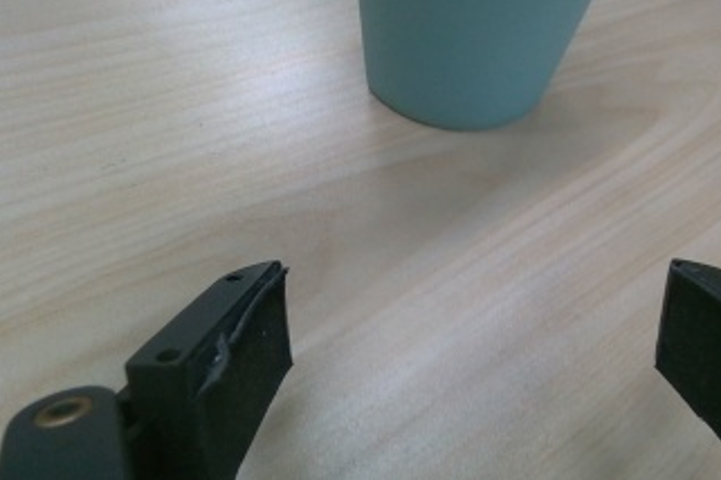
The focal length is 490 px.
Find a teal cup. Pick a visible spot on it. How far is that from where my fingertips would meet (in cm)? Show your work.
Where the fingertips would meet: at (466, 288), depth ≈ 11.4 cm
Teal cup: at (468, 54), depth ≈ 14.4 cm
Forward = object depth - fingertip depth = 14.4 - 11.4 = 3.0 cm
Right of the fingertips ≈ 0.3 cm
Down from the fingertips ≈ -6.7 cm
Total distance = sqrt(forward^2 + right^2 + down^2) = sqrt(3.0^2 + 0.3^2 + (-6.7)^2) = 7.3 cm
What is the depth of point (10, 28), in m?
0.17
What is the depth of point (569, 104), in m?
0.19
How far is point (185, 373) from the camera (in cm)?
6.2
